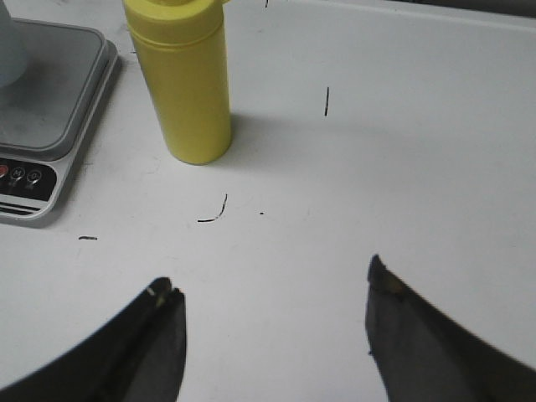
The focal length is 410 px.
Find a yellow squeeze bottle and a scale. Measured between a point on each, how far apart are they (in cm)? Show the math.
Yellow squeeze bottle: pixel (177, 35), depth: about 25.4 cm
Scale: pixel (48, 108), depth: about 36.5 cm
Difference across the image: about 13.8 cm
Depth difference = 36.5 - 25.4 = 11.1 cm
Total distance = sqrt(difference across the image^2 + depth difference^2) = sqrt(13.8^2 + 11.1^2) = 17.7 cm
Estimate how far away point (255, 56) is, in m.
0.46
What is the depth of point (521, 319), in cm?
33.0
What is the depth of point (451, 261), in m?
0.35
